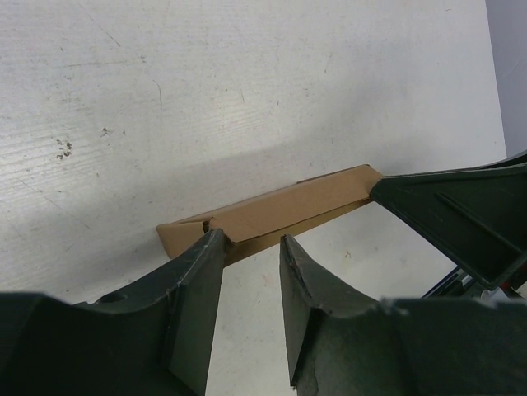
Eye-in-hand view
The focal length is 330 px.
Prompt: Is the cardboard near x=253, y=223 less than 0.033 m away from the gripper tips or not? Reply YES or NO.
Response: YES.

